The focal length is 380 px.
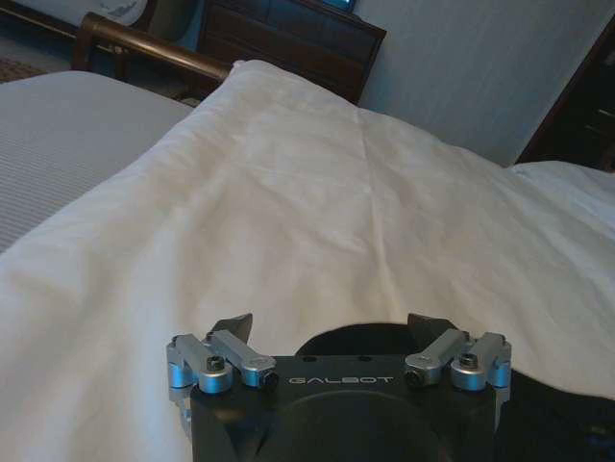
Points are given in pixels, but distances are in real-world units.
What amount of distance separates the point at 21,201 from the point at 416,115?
3.022 metres

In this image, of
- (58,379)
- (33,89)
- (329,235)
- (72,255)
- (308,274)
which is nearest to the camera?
(58,379)

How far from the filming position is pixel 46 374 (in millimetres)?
189

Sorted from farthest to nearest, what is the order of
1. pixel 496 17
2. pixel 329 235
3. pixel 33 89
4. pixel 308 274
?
pixel 496 17, pixel 33 89, pixel 329 235, pixel 308 274

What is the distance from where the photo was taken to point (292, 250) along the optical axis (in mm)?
353

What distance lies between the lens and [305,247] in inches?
14.31

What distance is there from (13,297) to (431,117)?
3.285 metres

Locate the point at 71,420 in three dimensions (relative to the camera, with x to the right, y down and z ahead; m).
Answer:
(-0.112, 0.086, 0.176)

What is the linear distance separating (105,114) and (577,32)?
3327 millimetres

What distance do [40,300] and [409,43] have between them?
315.7 cm

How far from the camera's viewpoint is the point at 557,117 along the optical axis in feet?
9.751

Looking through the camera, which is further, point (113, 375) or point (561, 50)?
point (561, 50)

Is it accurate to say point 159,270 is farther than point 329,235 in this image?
No

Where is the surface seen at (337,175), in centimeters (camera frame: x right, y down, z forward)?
(4.1, -8.8, 55.7)

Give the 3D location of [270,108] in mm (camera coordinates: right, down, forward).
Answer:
(-81, -262, 779)

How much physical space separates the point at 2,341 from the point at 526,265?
1.896 feet

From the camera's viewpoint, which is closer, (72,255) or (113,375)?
(113,375)

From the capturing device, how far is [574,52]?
2851 millimetres

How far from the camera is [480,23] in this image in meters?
2.774

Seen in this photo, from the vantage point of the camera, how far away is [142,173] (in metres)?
0.392

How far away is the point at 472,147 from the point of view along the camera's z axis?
3222 millimetres

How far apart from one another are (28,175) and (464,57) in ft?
10.113

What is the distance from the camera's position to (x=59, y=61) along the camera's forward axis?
2.347 metres
